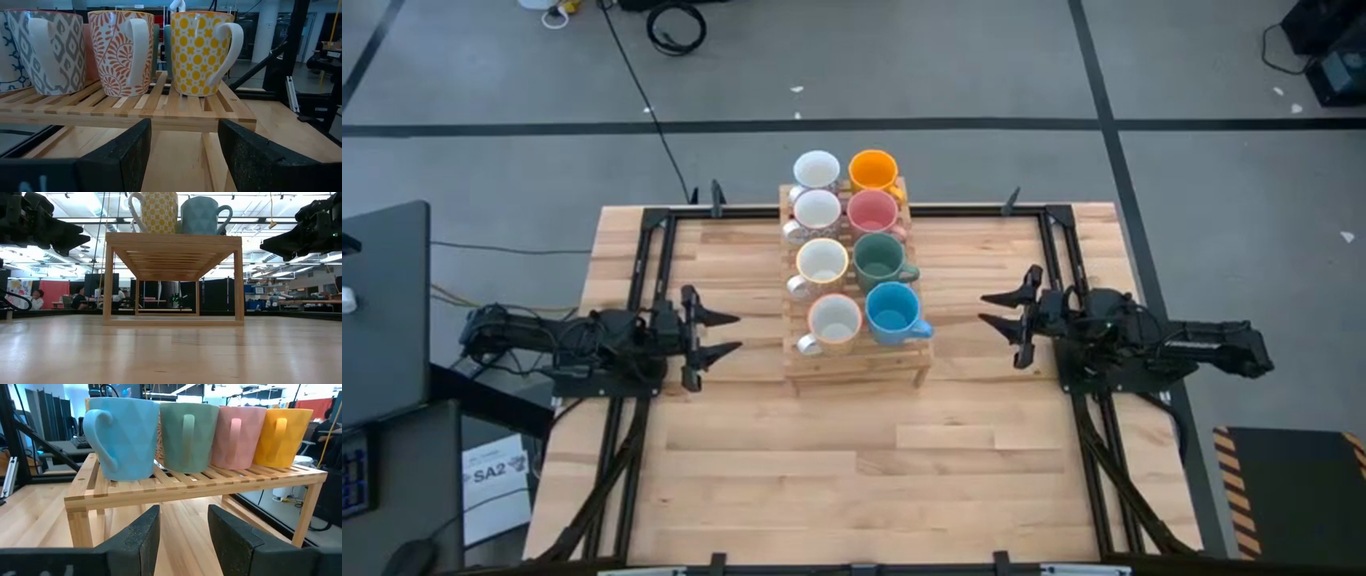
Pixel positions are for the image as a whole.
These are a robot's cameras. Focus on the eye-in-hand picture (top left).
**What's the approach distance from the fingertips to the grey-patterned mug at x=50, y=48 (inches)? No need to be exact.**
4 inches

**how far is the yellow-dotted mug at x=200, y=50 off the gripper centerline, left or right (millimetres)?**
right 24 millimetres

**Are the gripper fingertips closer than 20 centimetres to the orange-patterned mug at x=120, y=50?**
yes

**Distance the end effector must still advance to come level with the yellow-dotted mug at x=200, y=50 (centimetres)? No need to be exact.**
12 centimetres

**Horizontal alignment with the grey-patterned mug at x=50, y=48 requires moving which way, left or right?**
left

